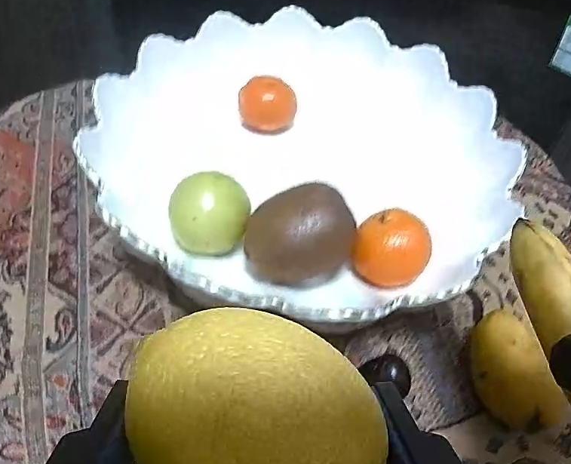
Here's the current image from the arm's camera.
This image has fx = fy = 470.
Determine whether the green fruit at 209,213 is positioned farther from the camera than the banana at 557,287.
yep
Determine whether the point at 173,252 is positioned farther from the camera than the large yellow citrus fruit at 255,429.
yep
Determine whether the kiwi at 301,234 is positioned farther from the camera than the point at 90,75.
nope
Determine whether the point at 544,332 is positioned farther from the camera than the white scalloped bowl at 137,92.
nope
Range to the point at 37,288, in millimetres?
From the viewpoint of this photo, the point at 37,288 is 262 millimetres away.
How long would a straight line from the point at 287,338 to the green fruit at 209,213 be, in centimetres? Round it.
Measured point to point, the point at 287,338 and the green fruit at 209,213 are 17 centimetres apart.
